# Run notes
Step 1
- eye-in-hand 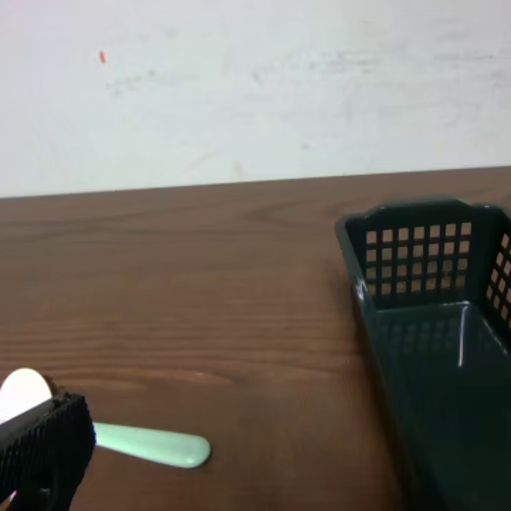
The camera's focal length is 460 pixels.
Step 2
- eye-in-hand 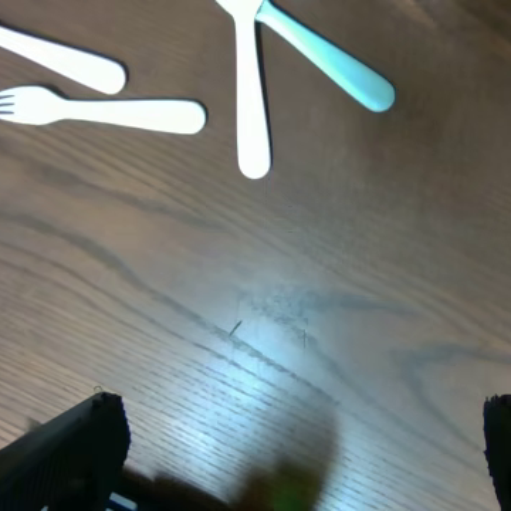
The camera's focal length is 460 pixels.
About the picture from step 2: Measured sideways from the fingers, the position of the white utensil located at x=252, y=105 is 0.033 meters to the left.
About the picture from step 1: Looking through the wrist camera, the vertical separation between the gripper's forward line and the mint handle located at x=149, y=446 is 0.152 meters down.
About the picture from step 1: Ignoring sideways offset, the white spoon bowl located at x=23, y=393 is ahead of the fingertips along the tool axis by 0.163 meters.
